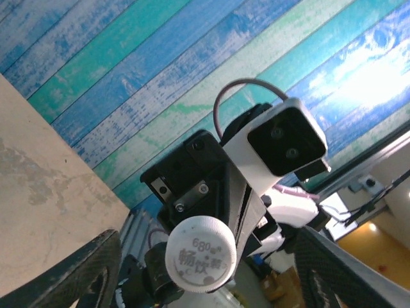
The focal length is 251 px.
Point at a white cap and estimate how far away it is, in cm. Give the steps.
Position in the image: (200, 255)
Edge pixels: (197, 216), (204, 292)
Size in pixels = √((204 − 197)² + (292 − 216)²) = 76 px
True size ≈ 3.1 cm
Depth = focal length × true size ÷ size in pixels = 251 × 3.1 ÷ 76 = 10.2 cm
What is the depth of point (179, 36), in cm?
62.5
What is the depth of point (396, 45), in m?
0.66
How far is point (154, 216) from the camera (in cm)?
75.4
